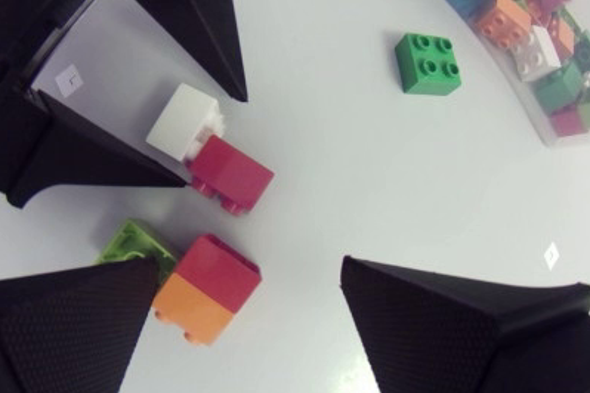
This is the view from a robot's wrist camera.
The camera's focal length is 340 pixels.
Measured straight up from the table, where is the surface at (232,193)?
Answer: 3.1 cm
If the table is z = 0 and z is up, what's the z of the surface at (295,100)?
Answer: 0.0 cm
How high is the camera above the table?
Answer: 16.9 cm
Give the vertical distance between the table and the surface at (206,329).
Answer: 3.1 cm
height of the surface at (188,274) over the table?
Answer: 3.1 cm
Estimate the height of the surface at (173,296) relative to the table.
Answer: 3.1 cm
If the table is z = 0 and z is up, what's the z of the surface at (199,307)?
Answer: 3.1 cm
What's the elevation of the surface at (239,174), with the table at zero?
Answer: 3.1 cm
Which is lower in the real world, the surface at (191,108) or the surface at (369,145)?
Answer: The surface at (369,145)
